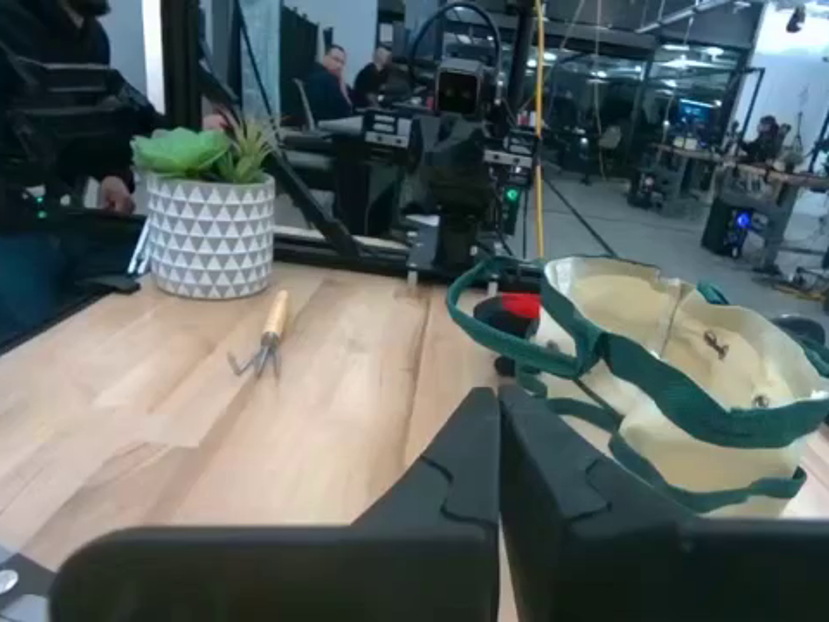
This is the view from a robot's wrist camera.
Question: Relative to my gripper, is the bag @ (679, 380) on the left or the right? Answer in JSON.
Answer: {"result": "right"}

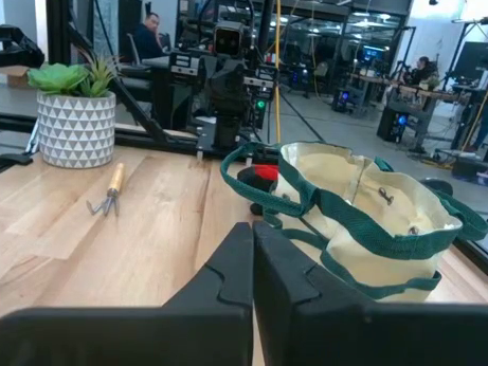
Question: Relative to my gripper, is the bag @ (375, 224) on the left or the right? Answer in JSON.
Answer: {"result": "right"}

